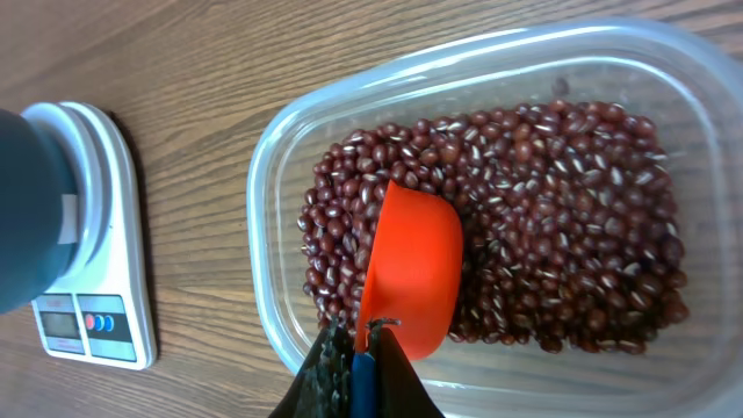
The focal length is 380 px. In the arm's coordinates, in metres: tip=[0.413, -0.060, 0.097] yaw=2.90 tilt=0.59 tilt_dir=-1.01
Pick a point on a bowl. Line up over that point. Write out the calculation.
Bowl: pixel (565, 388)
Going straight down, the gripper lands at: (398, 321)
Error right in the picture ≈ 0.049 m
Error up in the picture ≈ -0.048 m
Picture right, in the arm's axes = (cos(yaw), sin(yaw)) = (cos(2.90), sin(2.90)) = (-0.971, 0.239)
Picture up, in the arm's axes = (-sin(yaw), cos(yaw)) = (-0.239, -0.971)
Move = error right · picture right + error up · picture up = 0.049 · (-0.971, 0.239) + (-0.048) · (-0.239, -0.971) = (-0.036, 0.058) m
Goal = tip + move = (0.413, -0.060) + (-0.036, 0.058) = (0.377, -0.002) m
Length of the move = √((-0.036)² + 0.058²) = 0.068 m
Lined up before the move (within 0.02 m)? 0.068 ≥ 0.02, so no
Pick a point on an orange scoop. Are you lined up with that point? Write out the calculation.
Orange scoop: pixel (413, 273)
Going straight down, the gripper lands at: (398, 321)
Error right in the picture ≈ 0.004 m
Error up in the picture ≈ 0.014 m
Picture right, in the arm's axes = (cos(yaw), sin(yaw)) = (cos(2.90), sin(2.90)) = (-0.971, 0.239)
Picture up, in the arm's axes = (-sin(yaw), cos(yaw)) = (-0.239, -0.971)
Move = error right · picture right + error up · picture up = 0.004 · (-0.971, 0.239) + 0.014 · (-0.239, -0.971) = (-0.007, -0.013) m
Goal = tip + move = (0.413, -0.060) + (-0.007, -0.013) = (0.406, -0.073) m
Length of the move = √((-0.007)² + (-0.013)²) = 0.015 m
Lined up (within 0.02 m)? 0.015 < 0.02, so yes
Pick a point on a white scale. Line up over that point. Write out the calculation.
White scale: pixel (91, 311)
Going straight down, the gripper lands at: (398, 321)
Error right in the picture ≈ -0.298 m
Error up in the picture ≈ -0.058 m (measured in the arm's xy plane; from this camera angle, the point appears above the landing spot)
Picture right, in the arm's axes = (cos(yaw), sin(yaw)) = (cos(2.90), sin(2.90)) = (-0.971, 0.239)
Picture up, in the arm's axes = (-sin(yaw), cos(yaw)) = (-0.239, -0.971)
Move = error right · picture right + error up · picture up = -0.298 · (-0.971, 0.239) + (-0.058) · (-0.239, -0.971) = (0.303, -0.015) m
Goal = tip + move = (0.413, -0.060) + (0.303, -0.015) = (0.716, -0.075) m
Length of the move = √(0.303² + (-0.015)²) = 0.303 m
Lined up before the move (within 0.02 m)? 0.303 ≥ 0.02, so no
